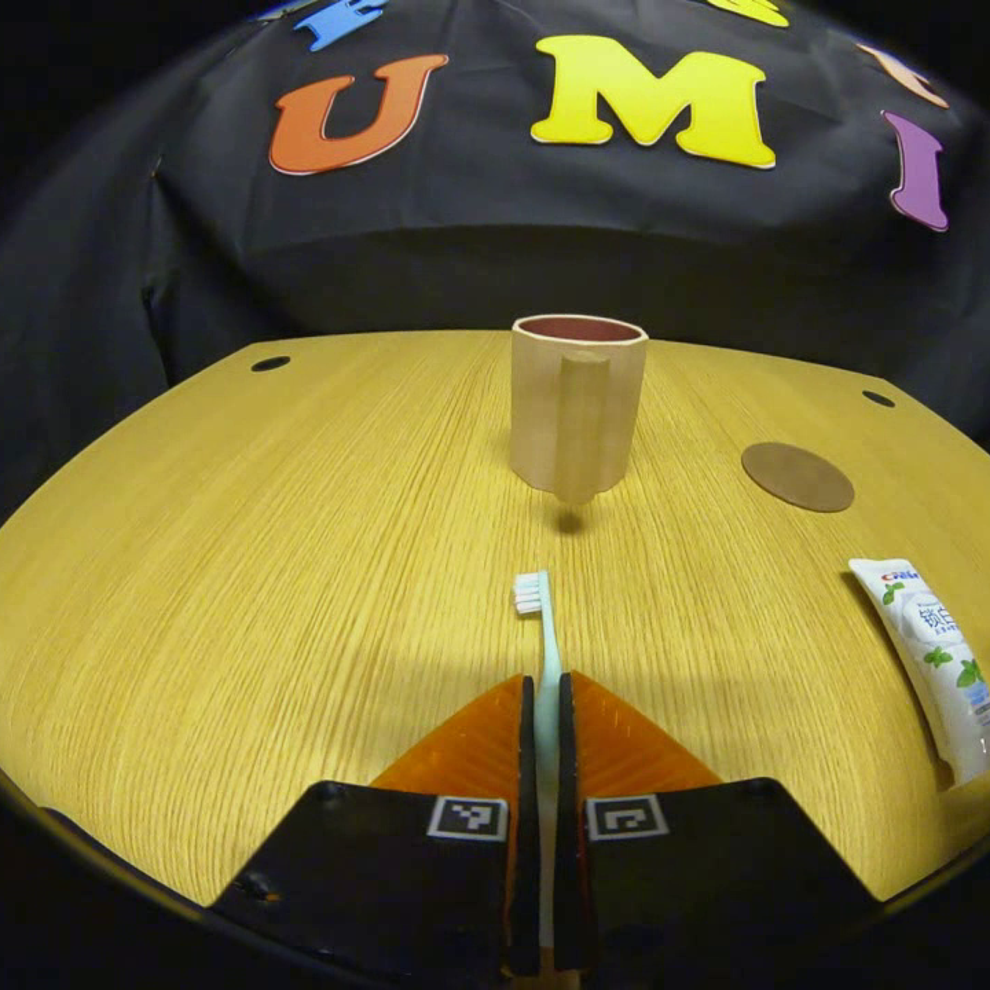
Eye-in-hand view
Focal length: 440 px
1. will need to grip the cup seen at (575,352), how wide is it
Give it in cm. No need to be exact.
7
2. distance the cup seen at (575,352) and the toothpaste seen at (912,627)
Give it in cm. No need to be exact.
21
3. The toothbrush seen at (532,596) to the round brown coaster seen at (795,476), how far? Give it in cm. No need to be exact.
22
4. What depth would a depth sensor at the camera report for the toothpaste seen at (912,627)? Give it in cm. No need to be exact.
14
